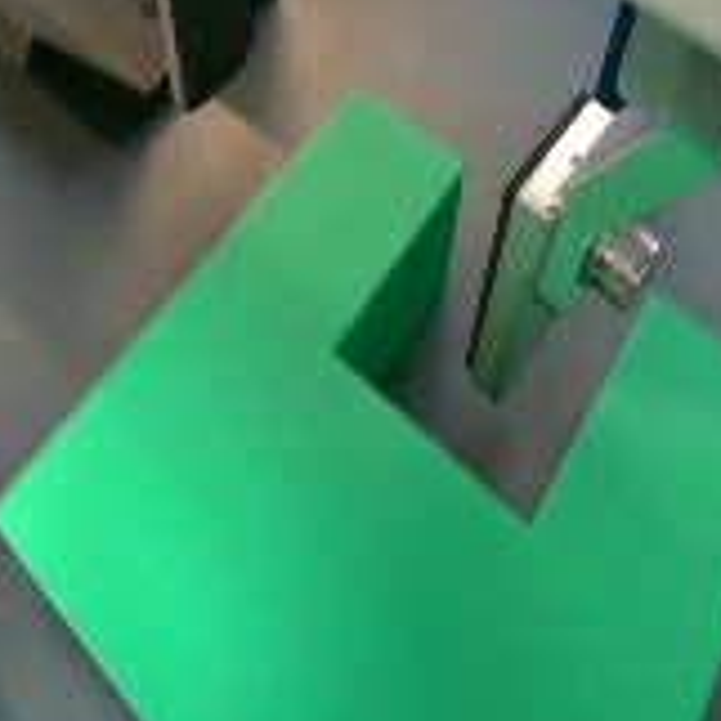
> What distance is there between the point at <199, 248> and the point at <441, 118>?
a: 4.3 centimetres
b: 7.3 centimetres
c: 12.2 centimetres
b: 7.3 centimetres
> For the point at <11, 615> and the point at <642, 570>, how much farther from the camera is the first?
2.3 centimetres
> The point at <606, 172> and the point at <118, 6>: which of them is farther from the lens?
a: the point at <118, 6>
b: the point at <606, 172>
a: the point at <118, 6>
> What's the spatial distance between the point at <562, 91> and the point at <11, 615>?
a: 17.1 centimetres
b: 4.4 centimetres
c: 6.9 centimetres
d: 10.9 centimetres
a: 17.1 centimetres
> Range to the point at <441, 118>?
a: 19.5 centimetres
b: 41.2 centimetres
a: 19.5 centimetres
